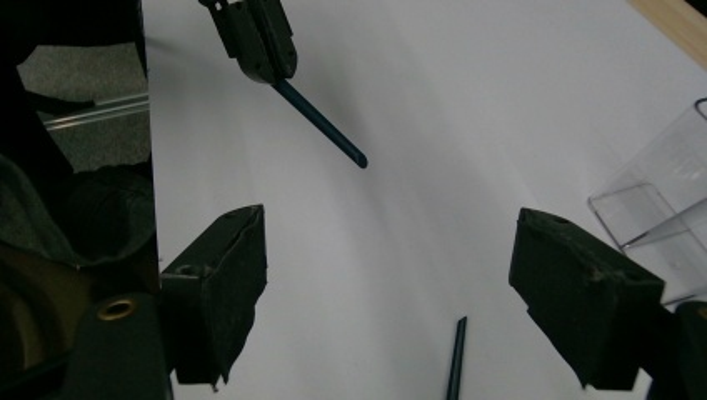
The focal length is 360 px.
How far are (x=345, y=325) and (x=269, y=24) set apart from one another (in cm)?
17.8

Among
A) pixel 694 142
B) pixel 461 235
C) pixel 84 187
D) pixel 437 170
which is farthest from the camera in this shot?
pixel 84 187

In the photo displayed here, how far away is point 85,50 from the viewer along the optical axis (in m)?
1.228

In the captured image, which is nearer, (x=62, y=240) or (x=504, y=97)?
(x=62, y=240)

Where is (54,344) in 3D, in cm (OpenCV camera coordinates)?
(-24.3, 11.8, 29.3)

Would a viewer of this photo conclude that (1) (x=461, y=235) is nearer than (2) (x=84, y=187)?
Yes

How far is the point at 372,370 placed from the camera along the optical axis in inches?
8.56

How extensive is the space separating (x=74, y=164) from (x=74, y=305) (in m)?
0.933

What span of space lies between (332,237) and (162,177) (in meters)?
0.147

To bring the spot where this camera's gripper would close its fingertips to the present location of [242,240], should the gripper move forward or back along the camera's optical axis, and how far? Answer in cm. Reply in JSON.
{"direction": "back", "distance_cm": 3.2}

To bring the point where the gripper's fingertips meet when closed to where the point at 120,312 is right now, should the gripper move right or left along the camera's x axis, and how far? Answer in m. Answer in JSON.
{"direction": "left", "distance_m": 0.049}

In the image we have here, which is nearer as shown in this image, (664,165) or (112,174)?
(664,165)

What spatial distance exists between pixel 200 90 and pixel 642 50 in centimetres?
42.5

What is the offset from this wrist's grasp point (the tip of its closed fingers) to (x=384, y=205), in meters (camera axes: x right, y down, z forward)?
(0.014, -0.002, 0.160)

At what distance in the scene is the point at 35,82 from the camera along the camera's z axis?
1161 mm

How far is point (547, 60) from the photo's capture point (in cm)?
34.4

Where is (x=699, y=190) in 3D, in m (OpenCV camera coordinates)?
(0.185, -0.005, 0.192)

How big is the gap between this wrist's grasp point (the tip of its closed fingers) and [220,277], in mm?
55

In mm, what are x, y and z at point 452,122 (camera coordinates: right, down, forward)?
(85, -66, 310)

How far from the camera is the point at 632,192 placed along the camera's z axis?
0.234 metres

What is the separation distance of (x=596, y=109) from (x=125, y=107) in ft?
3.975

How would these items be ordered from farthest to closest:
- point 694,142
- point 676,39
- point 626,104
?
point 676,39 → point 626,104 → point 694,142

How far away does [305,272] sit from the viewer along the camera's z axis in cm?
24.8

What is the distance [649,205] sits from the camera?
22.4 centimetres

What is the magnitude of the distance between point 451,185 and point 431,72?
0.125 m

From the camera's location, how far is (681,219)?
0.672ft

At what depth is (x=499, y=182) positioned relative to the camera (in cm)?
27.9
